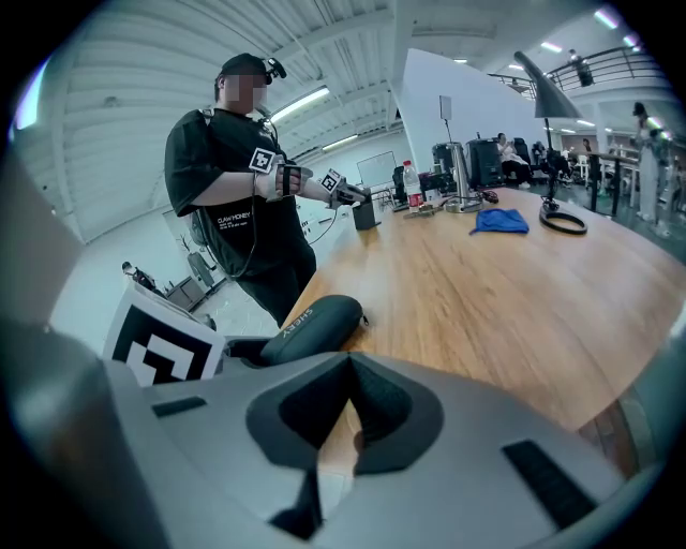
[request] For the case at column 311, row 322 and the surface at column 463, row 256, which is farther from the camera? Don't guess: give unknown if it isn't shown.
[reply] the surface at column 463, row 256
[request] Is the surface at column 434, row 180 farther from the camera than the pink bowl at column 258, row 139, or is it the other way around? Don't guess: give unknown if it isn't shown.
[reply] unknown
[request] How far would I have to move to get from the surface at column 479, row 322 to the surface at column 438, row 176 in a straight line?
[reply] 1868 millimetres
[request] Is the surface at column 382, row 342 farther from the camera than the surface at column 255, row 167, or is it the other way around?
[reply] the surface at column 255, row 167
